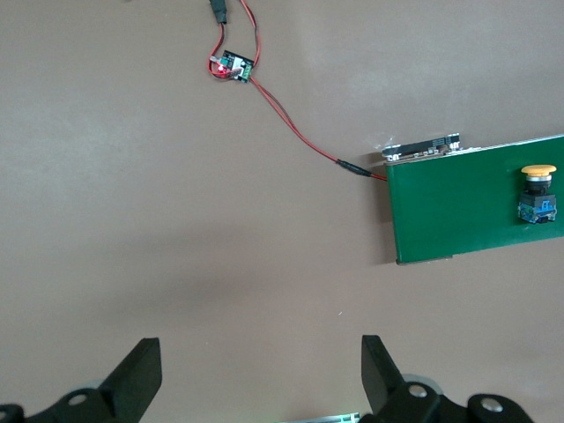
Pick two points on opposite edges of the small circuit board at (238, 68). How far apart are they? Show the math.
Physical size: about 5.7 cm
Edge pixels: (216, 59), (250, 73)
Apparent size = sqrt((250 - 216)^2 + (73 - 59)^2) = 37 px
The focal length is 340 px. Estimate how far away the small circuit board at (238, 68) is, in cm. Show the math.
Distance = focal length * physical size / apparent size = 340 * 5.7 / 37 = 52.4 cm
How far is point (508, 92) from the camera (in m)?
0.529
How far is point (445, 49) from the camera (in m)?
0.519
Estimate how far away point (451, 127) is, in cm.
54.1
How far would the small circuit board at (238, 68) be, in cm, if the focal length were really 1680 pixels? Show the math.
Distance = focal length * physical size / apparent size = 1680 * 5.7 / 37 = 258.8 cm
